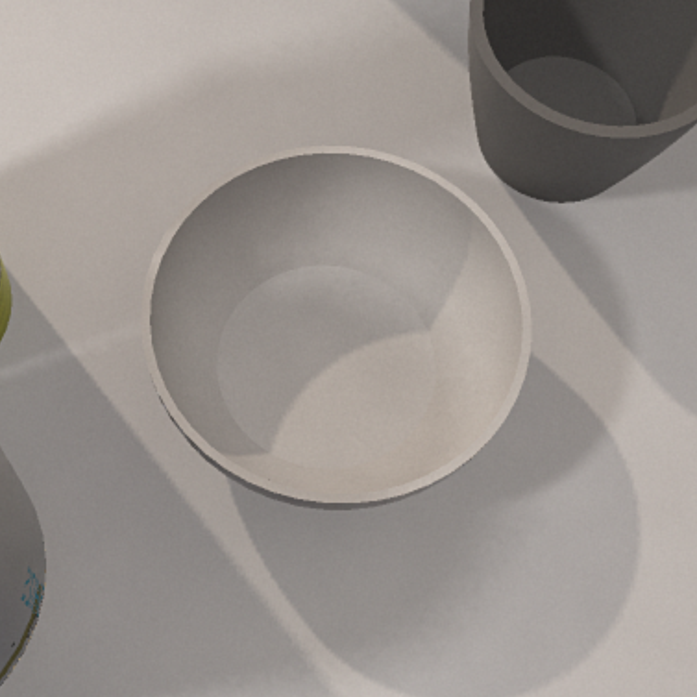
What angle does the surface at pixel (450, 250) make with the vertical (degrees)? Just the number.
26

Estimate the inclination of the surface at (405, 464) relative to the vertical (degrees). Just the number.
39

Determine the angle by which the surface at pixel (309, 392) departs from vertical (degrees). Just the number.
90

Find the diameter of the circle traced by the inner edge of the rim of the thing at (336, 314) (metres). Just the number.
0.079

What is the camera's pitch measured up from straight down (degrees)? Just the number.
23

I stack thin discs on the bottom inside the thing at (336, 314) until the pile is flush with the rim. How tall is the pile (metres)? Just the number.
0.028

